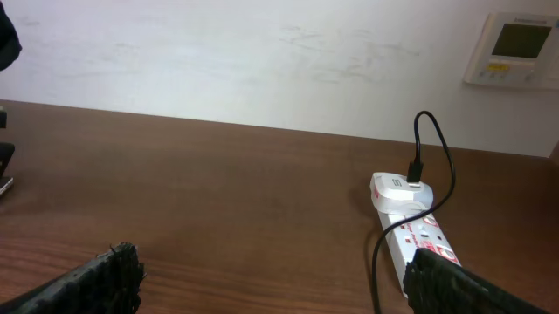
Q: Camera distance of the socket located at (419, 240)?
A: 0.317 meters.
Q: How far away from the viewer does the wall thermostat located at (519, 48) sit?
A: 0.500 meters.
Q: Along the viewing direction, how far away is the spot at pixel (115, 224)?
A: 0.337 meters.
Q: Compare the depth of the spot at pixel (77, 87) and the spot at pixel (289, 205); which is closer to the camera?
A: The spot at pixel (289, 205).
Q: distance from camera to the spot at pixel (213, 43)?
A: 0.556 meters.
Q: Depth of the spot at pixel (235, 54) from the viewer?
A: 0.563 meters.
